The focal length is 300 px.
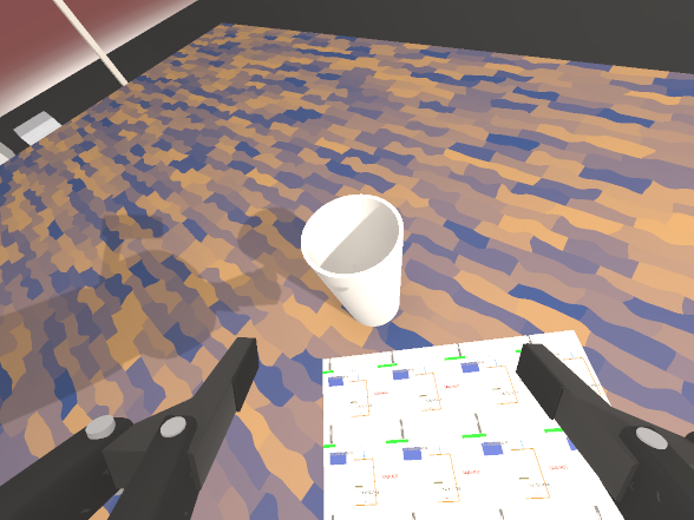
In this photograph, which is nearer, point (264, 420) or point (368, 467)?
point (368, 467)

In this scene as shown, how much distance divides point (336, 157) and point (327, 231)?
229 mm

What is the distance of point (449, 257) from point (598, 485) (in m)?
0.193

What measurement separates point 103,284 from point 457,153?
19.01 inches

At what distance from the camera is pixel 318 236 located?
22.6cm

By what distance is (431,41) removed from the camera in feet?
1.921

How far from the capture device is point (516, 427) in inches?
8.47

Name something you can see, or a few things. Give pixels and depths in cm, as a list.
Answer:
- cup (358, 248): 26.2 cm

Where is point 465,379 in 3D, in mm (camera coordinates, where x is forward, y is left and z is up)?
(239, -95, -95)

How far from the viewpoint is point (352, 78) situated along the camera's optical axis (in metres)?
0.536

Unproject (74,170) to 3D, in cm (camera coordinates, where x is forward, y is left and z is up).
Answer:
(57.6, 51.8, 17.2)

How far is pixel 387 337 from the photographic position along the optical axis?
271 millimetres

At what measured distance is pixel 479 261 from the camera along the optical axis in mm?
292

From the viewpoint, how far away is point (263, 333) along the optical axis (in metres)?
0.301

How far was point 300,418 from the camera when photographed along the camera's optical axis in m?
0.250

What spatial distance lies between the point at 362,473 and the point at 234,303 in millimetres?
205

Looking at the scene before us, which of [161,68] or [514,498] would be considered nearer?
[514,498]
